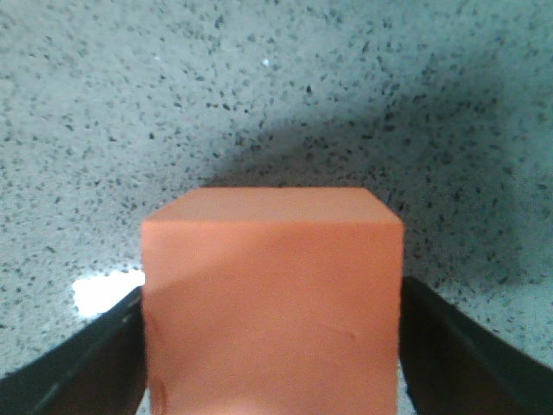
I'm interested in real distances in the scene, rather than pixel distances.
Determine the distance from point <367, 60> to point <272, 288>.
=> Roughly 0.092 metres.
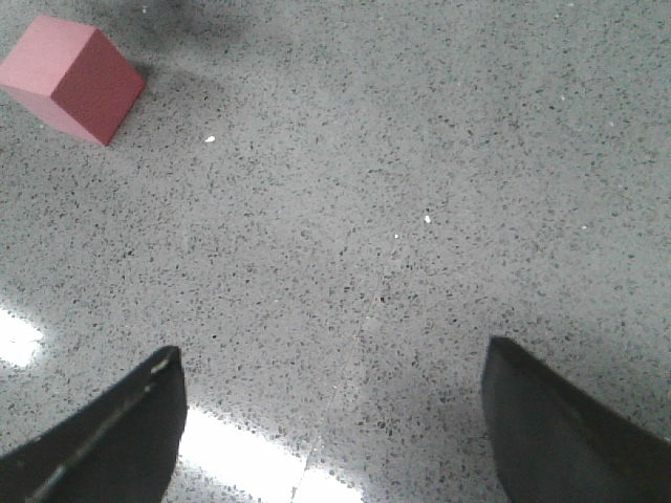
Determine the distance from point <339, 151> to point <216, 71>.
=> Roughly 0.125 metres.
